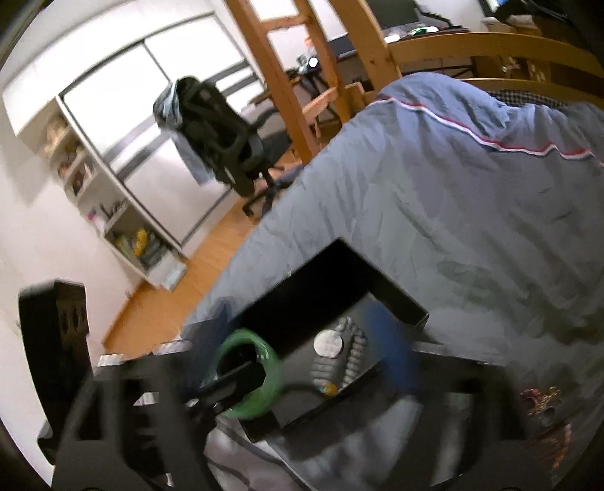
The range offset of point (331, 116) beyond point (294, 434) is 174 cm.
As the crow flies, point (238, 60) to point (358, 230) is 260 cm.
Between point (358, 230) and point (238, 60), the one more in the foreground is point (358, 230).
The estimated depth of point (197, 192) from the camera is 187 cm.
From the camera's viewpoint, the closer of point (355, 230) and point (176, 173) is point (355, 230).
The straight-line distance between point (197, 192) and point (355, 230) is 192 cm.
